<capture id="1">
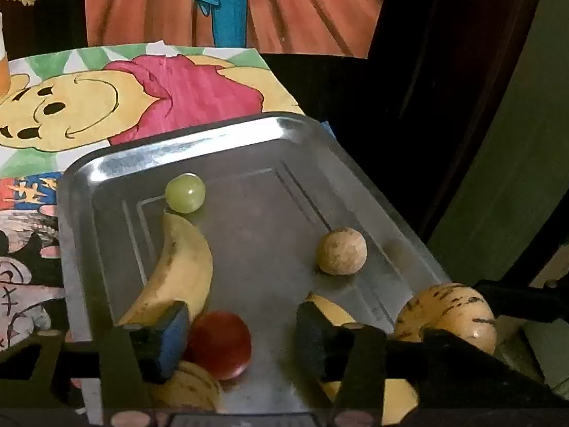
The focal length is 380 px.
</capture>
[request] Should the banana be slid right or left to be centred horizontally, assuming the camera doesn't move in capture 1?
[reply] right
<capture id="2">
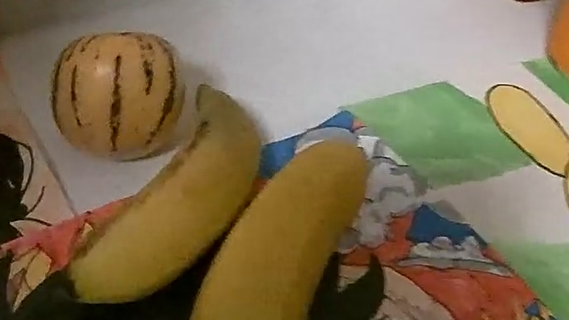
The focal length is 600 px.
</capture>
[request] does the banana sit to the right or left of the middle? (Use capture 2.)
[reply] left
